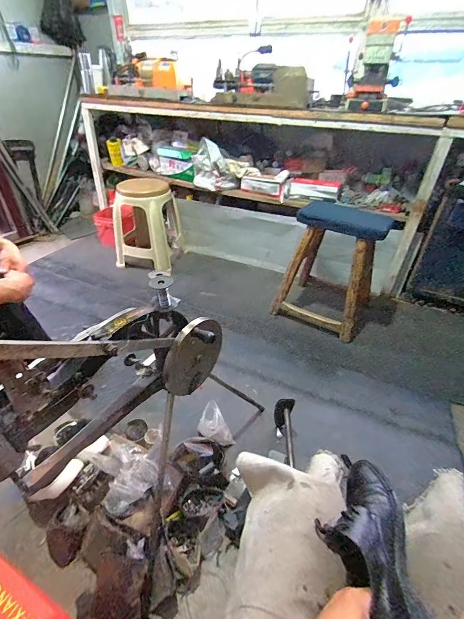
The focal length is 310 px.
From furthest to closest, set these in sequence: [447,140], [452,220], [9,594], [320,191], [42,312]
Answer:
1. [320,191]
2. [42,312]
3. [452,220]
4. [447,140]
5. [9,594]

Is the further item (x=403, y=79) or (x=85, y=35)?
(x=85, y=35)

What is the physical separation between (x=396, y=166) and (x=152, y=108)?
116.4 centimetres

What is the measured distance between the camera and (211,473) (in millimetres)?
792

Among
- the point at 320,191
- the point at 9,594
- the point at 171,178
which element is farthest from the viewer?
the point at 171,178

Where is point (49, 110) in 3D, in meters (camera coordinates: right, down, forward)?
(-0.989, -1.074, 1.691)

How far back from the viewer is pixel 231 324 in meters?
1.37

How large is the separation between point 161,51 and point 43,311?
1344 millimetres

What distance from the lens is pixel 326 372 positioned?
1.17m

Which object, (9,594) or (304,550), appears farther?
(9,594)

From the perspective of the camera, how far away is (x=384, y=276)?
1440 mm

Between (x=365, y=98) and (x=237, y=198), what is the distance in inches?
27.59

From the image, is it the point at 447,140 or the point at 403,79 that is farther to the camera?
the point at 403,79

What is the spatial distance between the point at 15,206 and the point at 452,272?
2177mm

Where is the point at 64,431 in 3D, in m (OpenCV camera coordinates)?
(-0.446, 0.324, 0.828)

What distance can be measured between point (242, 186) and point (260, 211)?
0.500 feet

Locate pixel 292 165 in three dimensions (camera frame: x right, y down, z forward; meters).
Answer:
(0.294, -0.691, 1.505)

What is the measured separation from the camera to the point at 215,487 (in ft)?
2.58

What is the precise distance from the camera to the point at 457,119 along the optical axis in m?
0.96

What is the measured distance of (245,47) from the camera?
1.25 m

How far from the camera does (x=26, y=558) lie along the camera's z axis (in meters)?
0.68

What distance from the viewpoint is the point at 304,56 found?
119.2 centimetres

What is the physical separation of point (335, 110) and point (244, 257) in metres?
0.84
